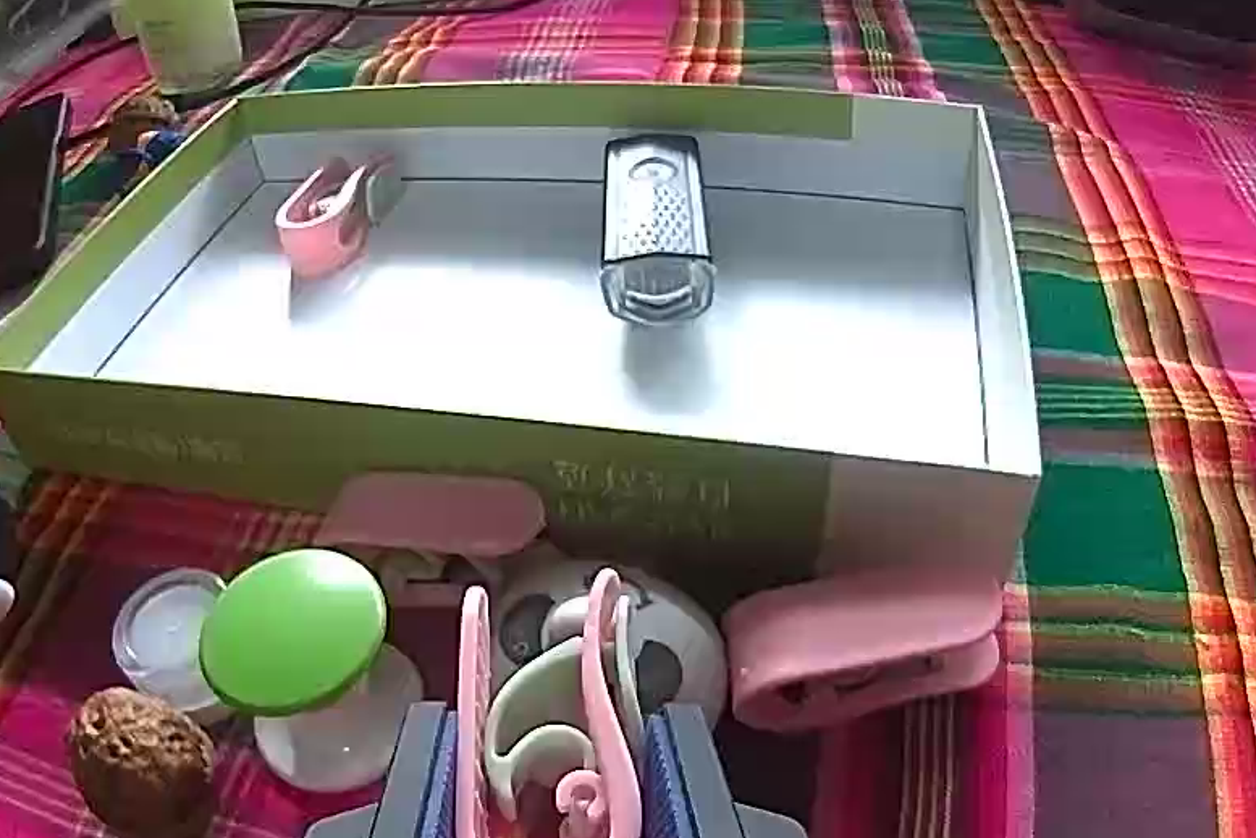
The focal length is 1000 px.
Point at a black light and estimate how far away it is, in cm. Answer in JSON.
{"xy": [650, 227], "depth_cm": 23.9}
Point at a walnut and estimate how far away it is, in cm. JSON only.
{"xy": [143, 761], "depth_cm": 15.1}
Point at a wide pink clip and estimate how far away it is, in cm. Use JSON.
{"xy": [872, 643], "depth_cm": 15.2}
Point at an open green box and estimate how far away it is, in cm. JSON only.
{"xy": [388, 439], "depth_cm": 19.0}
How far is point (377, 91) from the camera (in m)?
0.30
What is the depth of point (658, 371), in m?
0.24
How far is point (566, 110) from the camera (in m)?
0.28
